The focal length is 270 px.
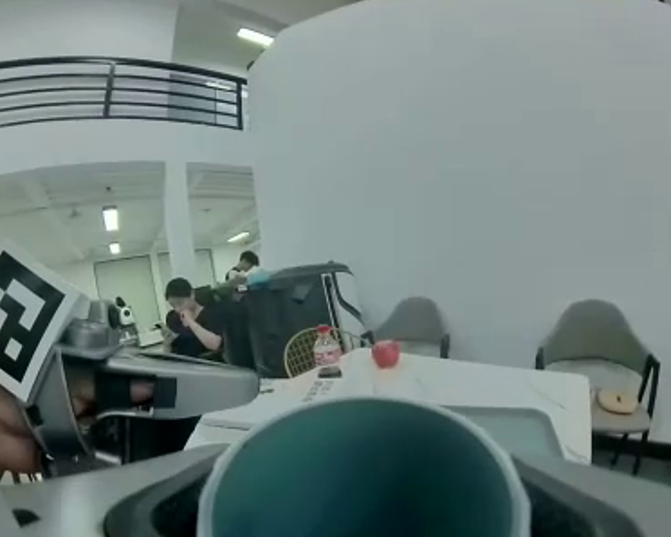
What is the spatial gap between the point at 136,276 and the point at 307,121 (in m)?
5.461

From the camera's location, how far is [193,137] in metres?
2.727

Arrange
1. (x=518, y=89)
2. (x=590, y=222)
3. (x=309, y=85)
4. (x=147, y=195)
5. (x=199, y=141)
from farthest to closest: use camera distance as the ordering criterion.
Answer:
(x=147, y=195) → (x=199, y=141) → (x=309, y=85) → (x=518, y=89) → (x=590, y=222)

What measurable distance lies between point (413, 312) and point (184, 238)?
7.579 feet

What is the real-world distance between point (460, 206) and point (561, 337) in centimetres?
84.2

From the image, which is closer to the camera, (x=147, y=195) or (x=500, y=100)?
(x=500, y=100)

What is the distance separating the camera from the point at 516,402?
417 millimetres

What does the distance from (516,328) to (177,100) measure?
397.1cm

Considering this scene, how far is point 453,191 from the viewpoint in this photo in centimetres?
143.4

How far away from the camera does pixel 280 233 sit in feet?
9.028

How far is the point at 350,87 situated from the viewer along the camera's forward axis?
6.367ft

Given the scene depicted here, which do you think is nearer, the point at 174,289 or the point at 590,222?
the point at 590,222

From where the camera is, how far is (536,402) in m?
0.399

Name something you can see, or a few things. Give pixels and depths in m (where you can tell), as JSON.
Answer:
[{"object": "cup", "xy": [367, 523]}, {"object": "apple", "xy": [386, 355], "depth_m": 0.692}, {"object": "bottle", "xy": [329, 346], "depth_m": 0.622}, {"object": "table", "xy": [468, 390], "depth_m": 0.507}]

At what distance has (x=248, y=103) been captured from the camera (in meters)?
3.172

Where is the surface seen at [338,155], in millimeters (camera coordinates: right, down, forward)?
(15, -872, 2086)

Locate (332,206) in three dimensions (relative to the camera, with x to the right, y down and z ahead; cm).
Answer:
(-2.3, -49.1, 216.2)

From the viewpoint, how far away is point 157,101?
8.833 feet
